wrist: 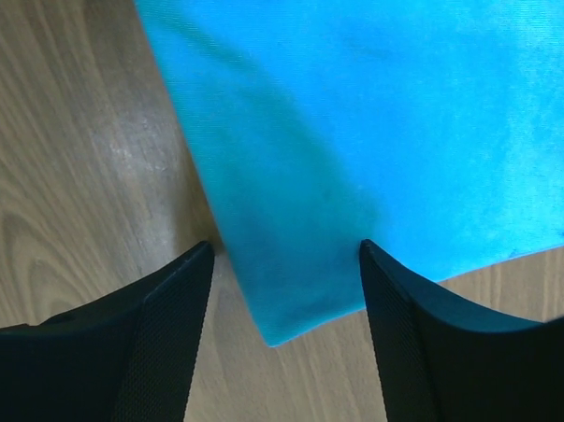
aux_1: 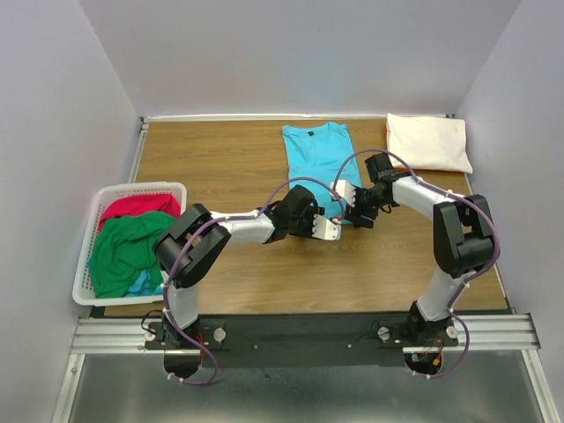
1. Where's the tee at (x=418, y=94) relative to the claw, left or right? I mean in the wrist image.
right
